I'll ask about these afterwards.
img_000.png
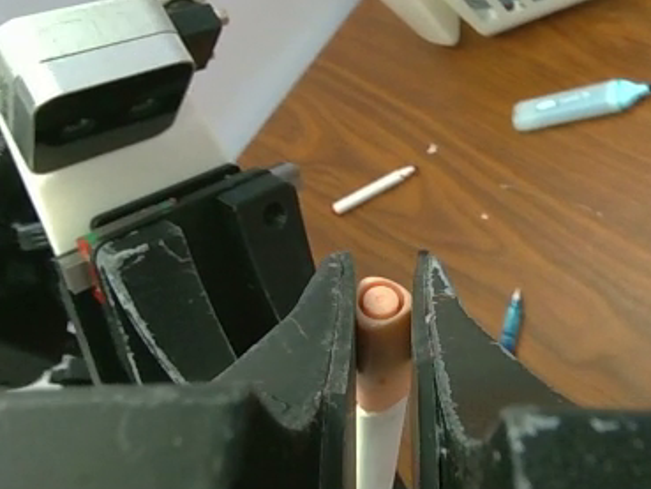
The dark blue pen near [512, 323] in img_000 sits 44.1 cm from the camera.
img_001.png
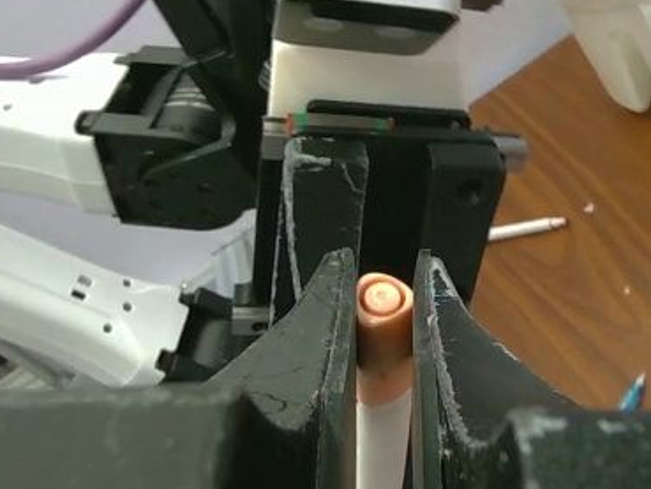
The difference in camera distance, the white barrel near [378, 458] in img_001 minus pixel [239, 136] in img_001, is -12.6 cm.
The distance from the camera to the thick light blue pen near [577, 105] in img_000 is 46.2 cm.
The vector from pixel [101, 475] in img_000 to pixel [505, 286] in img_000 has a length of 44.7 cm.
